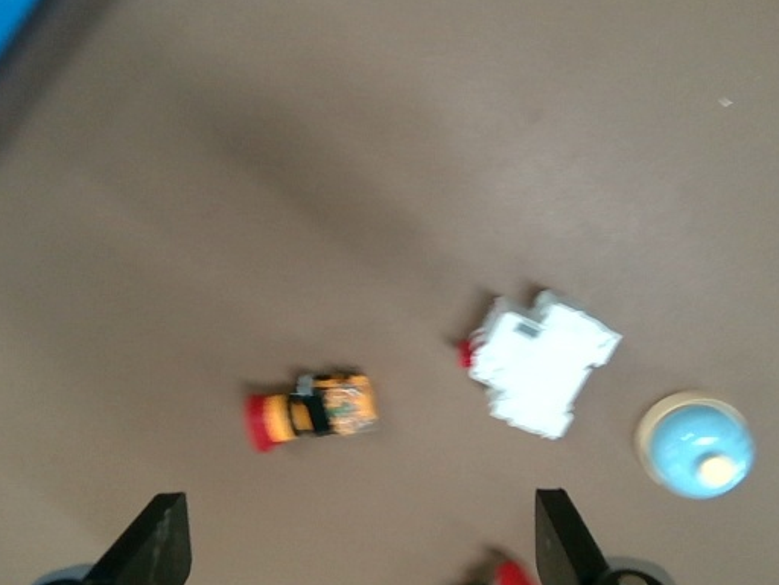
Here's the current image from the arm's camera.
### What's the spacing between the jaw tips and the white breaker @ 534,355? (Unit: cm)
19.7

